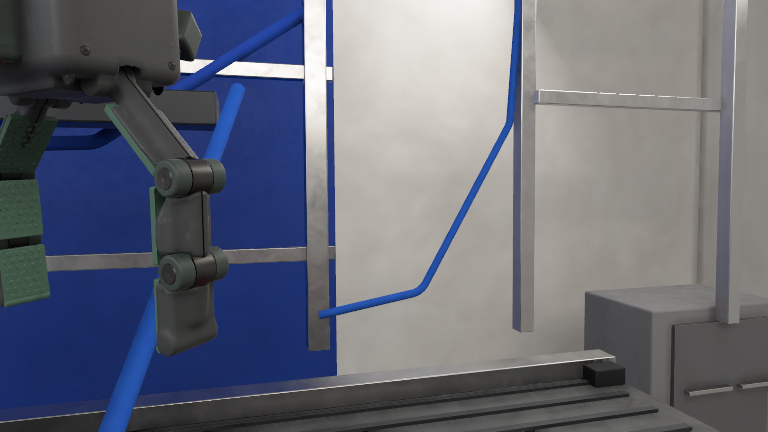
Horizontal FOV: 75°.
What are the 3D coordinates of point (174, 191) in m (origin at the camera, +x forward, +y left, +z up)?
(0.203, 0.085, 0.010)

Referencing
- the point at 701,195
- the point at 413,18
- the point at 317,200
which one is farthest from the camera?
the point at 701,195

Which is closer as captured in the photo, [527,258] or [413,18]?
[527,258]

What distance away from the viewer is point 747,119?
8.448 feet

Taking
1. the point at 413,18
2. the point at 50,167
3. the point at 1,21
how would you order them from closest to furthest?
1. the point at 1,21
2. the point at 50,167
3. the point at 413,18

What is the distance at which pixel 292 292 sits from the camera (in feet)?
7.550

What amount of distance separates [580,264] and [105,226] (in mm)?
2308

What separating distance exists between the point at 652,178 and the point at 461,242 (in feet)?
3.895

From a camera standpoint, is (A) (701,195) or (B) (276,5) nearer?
(B) (276,5)

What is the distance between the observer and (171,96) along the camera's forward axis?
3.765ft

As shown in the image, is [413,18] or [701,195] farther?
[701,195]

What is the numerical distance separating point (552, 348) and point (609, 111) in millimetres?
1306

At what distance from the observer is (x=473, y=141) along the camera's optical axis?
8.190 feet

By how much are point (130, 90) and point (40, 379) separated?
235.8 centimetres

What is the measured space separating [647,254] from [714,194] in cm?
48.9

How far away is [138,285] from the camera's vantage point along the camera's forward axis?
2.134 metres

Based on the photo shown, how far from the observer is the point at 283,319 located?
7.534ft

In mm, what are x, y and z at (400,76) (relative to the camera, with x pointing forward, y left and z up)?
(2386, -79, 665)

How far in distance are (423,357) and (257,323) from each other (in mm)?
826

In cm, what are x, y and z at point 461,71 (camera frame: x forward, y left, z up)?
(246.3, -38.2, 71.2)

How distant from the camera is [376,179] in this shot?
2.378m

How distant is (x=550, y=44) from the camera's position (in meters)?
2.581

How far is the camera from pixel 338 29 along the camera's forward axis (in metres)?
2.301
